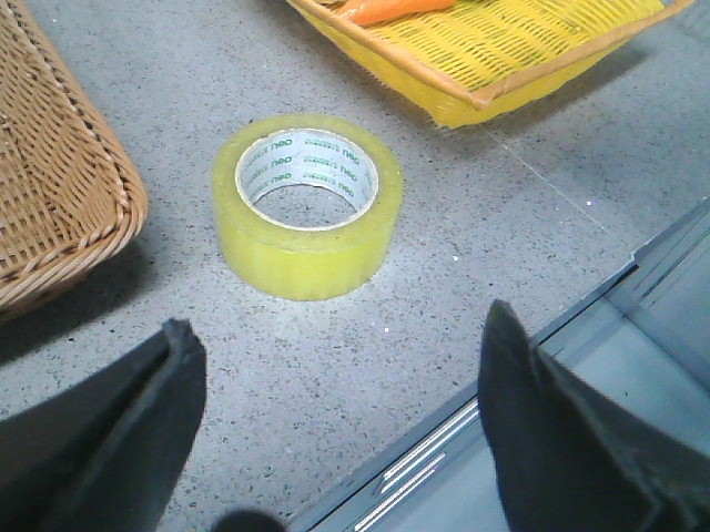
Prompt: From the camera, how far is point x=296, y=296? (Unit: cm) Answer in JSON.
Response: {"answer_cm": 31.3}

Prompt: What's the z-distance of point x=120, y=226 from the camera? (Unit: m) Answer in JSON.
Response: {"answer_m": 0.255}

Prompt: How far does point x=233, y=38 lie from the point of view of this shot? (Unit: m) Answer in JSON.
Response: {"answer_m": 0.466}

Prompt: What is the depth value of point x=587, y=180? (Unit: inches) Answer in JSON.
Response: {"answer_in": 16.0}

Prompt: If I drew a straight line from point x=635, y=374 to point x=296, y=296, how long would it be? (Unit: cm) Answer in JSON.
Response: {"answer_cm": 112.9}

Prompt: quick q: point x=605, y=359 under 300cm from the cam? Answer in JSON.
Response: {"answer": true}

